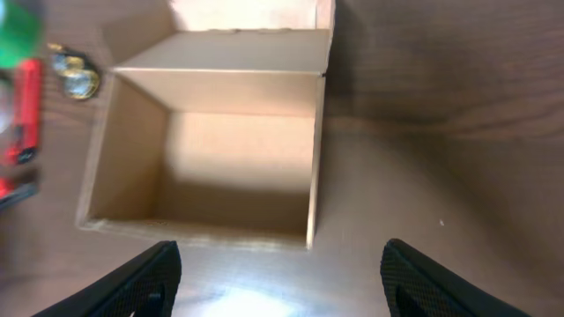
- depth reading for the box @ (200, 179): 33.5 cm
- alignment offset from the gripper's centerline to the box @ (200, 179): 9.4 cm to the left, 9.1 cm down
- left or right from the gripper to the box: Left
